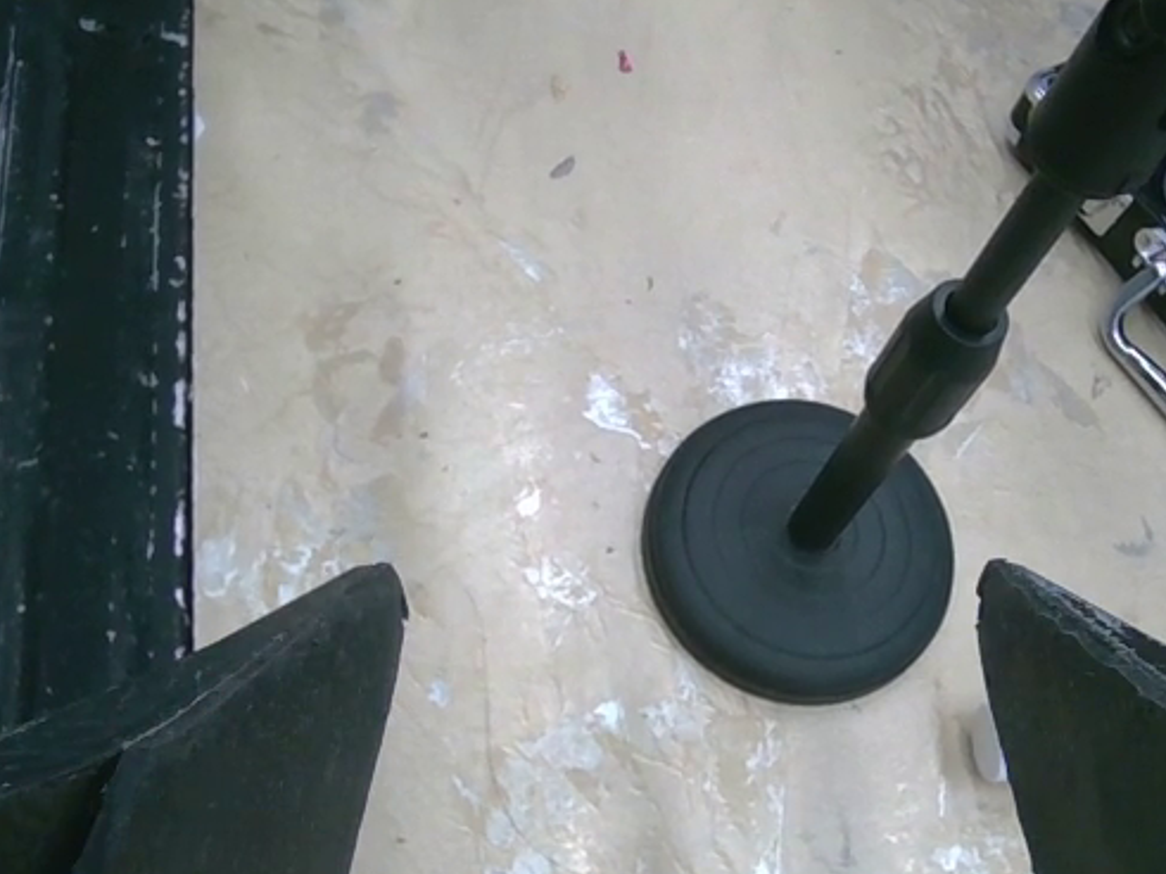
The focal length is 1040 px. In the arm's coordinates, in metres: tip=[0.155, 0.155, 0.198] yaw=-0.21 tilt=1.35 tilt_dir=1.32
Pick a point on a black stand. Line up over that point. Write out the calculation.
Black stand: at (799, 554)
Going straight down, the gripper lands at: (575, 863)
Error right in the image ≈ 0.068 m
Error up in the image ≈ 0.097 m
Image right, in the arm's axes = (cos(yaw), sin(yaw)) = (cos(-0.21), sin(-0.21)) = (0.978, -0.208)
Image up, in the arm's axes = (-sin(yaw), cos(yaw)) = (0.208, 0.978)
Move = error right · image right + error up · image up = 0.068 · (0.978, -0.208) + 0.097 · (0.208, 0.978) = (0.087, 0.081) m
Target = tip + move = (0.155, 0.155) + (0.087, 0.081) = (0.242, 0.236) m
Length of the move = √(0.087² + 0.081²) = 0.119 m
Lined up before moving (within 0.02 m)? 0.119 ≥ 0.02, so no
